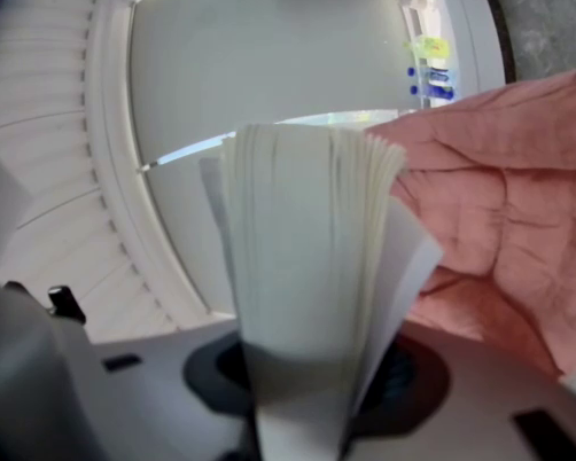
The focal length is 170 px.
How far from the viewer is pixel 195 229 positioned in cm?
134.5

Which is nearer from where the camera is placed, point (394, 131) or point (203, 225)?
point (394, 131)

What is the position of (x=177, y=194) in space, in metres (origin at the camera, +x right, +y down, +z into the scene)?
(-0.860, -0.271, 1.234)

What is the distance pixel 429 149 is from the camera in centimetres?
33.8

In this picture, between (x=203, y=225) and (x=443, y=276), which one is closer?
(x=443, y=276)

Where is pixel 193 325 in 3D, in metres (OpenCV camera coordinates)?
(-1.147, 1.110, 1.826)

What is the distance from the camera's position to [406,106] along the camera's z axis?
1.894 ft

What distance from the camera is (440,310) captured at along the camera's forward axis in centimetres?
34.8

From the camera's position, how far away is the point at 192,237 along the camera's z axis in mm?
1408

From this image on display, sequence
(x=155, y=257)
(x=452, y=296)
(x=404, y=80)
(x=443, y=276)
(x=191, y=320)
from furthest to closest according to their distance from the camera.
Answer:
1. (x=191, y=320)
2. (x=155, y=257)
3. (x=404, y=80)
4. (x=443, y=276)
5. (x=452, y=296)

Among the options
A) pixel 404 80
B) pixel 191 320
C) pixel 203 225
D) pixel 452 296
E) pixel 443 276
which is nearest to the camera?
pixel 452 296

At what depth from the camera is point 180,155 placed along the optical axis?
1.070 metres

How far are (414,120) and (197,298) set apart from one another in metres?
2.271

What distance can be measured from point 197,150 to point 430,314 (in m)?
1.408

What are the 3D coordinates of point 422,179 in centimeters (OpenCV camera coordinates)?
(41.8, -16.2, 43.0)

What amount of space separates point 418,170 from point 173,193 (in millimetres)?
1537

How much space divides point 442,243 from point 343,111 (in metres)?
0.711

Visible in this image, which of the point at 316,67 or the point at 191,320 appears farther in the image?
the point at 191,320

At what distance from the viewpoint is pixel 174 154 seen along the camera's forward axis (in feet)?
3.538

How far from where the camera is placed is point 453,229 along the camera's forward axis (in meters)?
0.393

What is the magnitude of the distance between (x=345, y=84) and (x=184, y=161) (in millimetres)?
1097

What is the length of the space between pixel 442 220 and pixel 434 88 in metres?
0.536

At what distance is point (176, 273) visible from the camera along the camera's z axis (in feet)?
5.302
